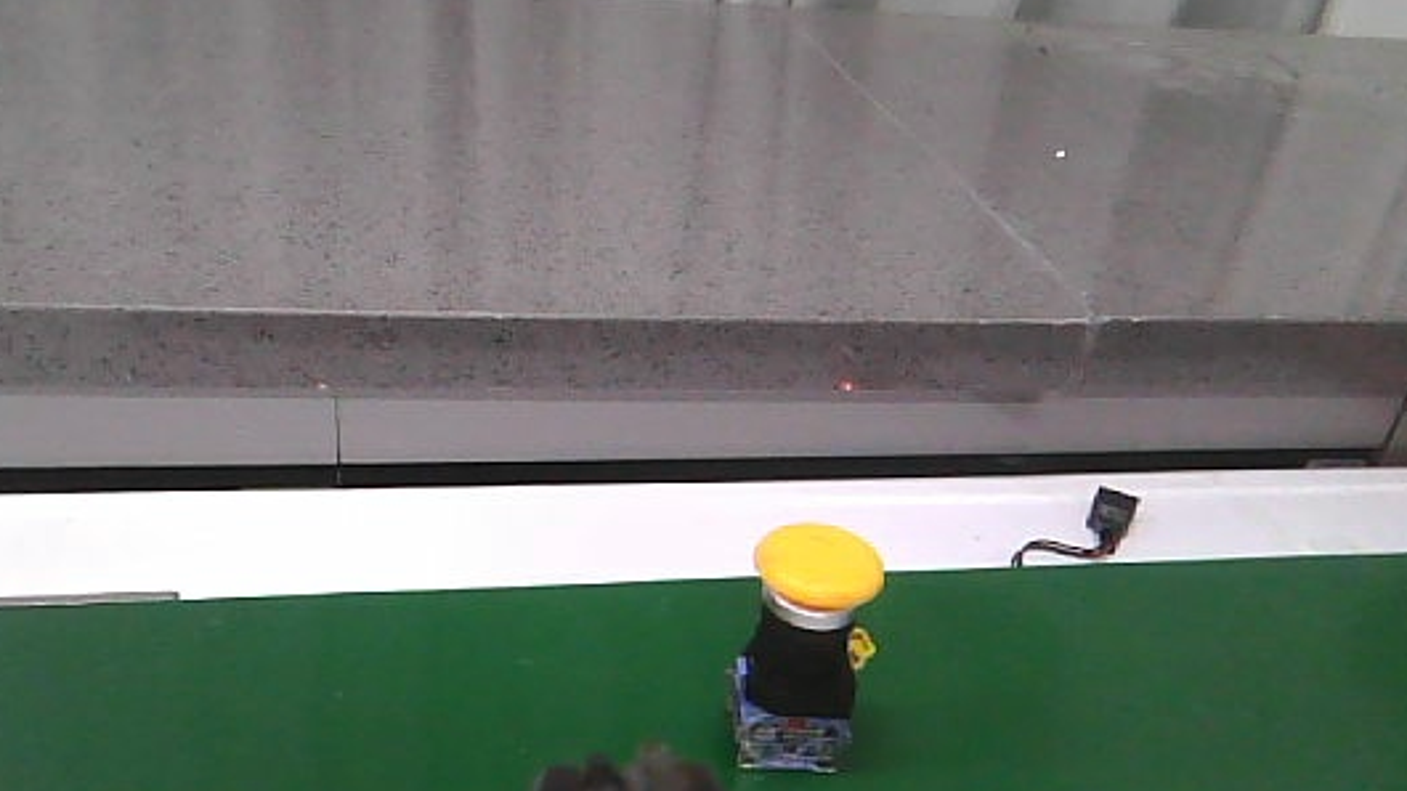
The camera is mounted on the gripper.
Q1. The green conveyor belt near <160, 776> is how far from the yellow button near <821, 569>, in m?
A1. 0.203 metres.

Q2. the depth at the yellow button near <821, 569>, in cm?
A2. 37.8 centimetres.

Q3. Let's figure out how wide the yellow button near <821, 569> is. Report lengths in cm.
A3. 3.7 centimetres.

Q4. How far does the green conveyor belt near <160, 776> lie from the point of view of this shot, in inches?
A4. 15.2 inches.

